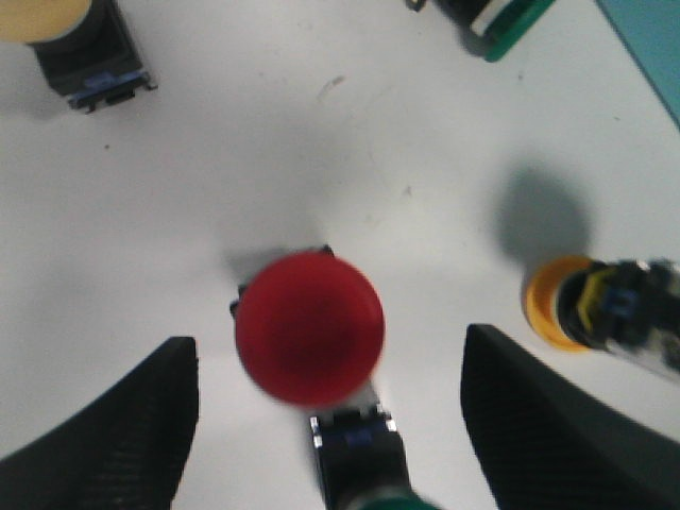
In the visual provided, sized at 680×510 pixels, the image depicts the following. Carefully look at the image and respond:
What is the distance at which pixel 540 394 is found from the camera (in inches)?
3.32

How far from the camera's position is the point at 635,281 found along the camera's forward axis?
17.0 centimetres

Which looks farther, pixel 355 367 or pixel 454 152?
pixel 454 152

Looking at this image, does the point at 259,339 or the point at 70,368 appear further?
the point at 70,368

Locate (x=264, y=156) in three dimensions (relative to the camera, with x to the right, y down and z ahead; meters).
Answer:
(-0.030, -0.031, 0.210)

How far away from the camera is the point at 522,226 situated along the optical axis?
22.1 centimetres

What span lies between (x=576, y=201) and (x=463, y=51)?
79 millimetres

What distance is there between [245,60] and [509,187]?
12.0cm

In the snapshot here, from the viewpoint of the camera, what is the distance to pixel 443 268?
21.7 centimetres

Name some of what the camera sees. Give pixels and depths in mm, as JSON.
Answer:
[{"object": "upright red button", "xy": [308, 327], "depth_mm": 137}]

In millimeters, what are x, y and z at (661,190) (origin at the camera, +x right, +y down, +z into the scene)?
(138, -18, 227)

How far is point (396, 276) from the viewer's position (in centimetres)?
21.5

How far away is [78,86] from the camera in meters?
0.177

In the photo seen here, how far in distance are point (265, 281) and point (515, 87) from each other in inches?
5.65

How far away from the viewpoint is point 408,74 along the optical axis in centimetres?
21.7

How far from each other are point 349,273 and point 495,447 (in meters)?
0.059

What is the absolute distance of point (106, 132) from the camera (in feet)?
0.667

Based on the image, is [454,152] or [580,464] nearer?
[580,464]
